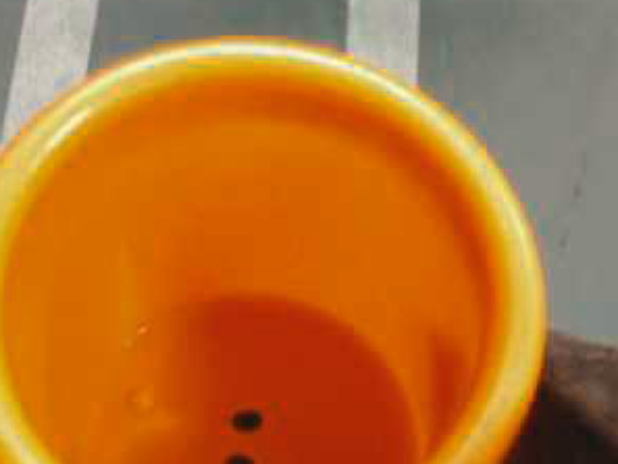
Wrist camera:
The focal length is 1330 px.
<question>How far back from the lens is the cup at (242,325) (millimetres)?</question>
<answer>158 mm.</answer>
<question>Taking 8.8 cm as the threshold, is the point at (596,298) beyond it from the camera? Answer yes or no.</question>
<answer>Yes.</answer>
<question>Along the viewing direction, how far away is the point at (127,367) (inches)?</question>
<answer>6.1 in.</answer>
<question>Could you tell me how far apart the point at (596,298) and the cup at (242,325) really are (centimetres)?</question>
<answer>6.0 cm.</answer>
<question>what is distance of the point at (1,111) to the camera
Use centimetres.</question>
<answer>20.5 cm.</answer>
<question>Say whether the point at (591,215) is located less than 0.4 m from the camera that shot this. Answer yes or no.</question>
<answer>Yes.</answer>
